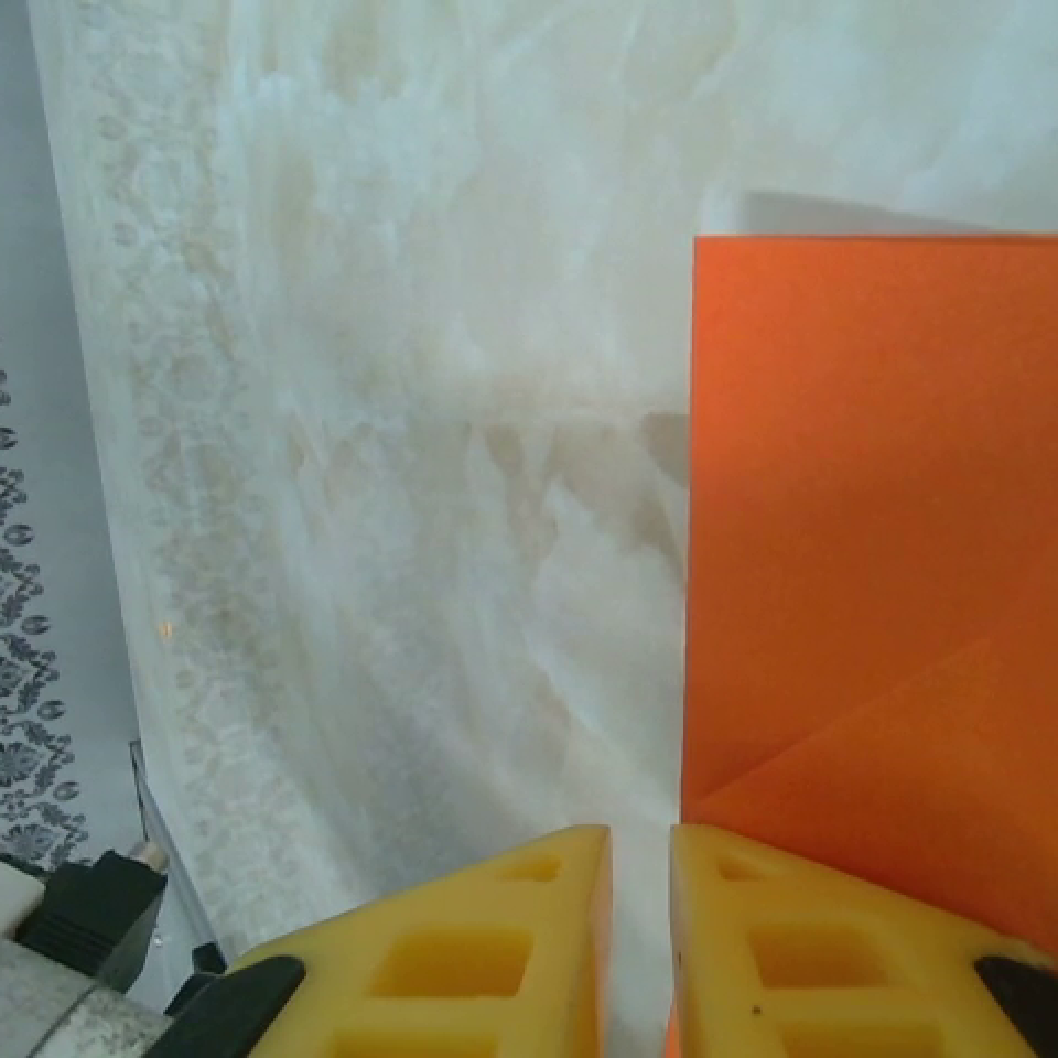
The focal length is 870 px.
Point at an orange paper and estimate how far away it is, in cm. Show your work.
Pixel: (1019, 560)
Opposite edges: (1013, 239), (1013, 931)
Apparent span = 931 - 239 = 692 px
Physical span ≈ 5.2 cm
Distance from the camera = focal length · physical span / apparent span = 870 · 5.2 / 692 = 6.5 cm
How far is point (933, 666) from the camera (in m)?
0.068
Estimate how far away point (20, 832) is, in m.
0.559
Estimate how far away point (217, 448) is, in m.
0.256
